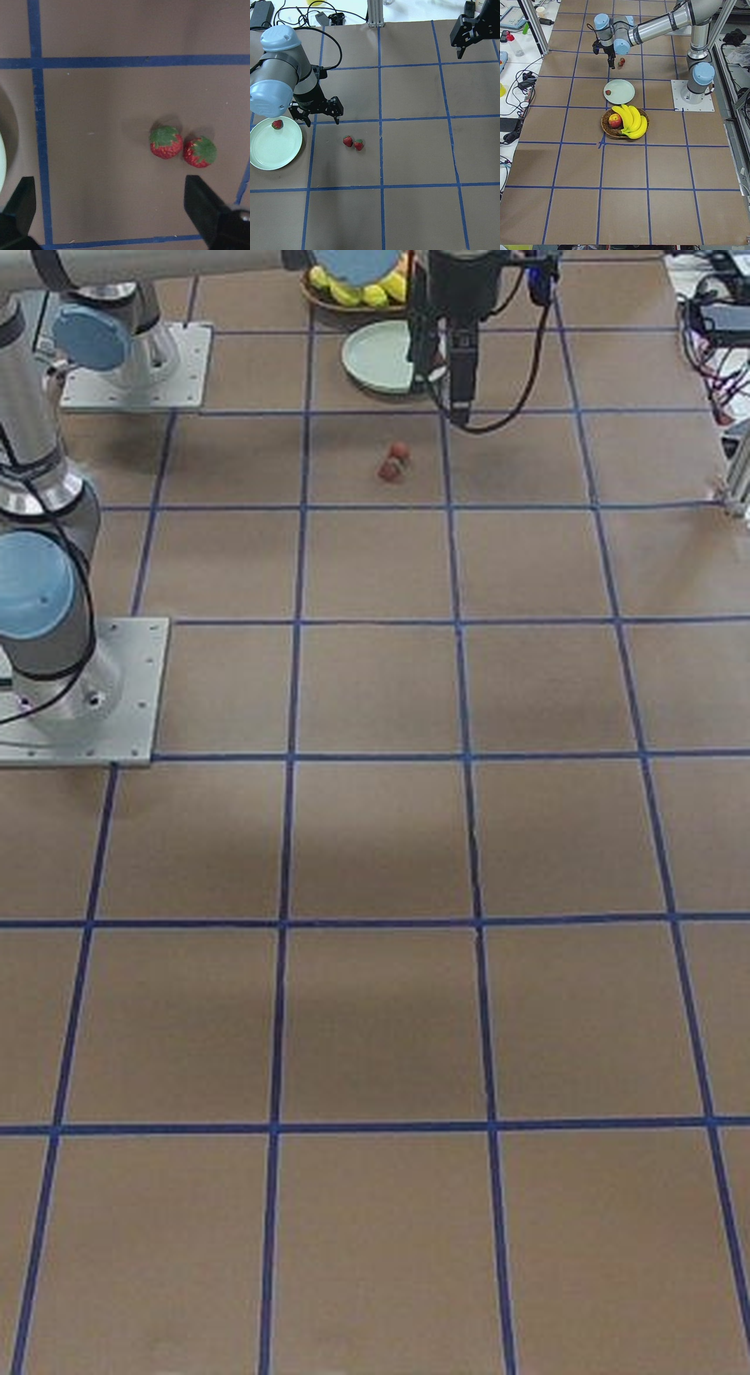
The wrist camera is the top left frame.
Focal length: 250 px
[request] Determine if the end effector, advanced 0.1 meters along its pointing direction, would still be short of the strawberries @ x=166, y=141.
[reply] Nope
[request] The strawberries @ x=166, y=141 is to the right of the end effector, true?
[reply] Yep
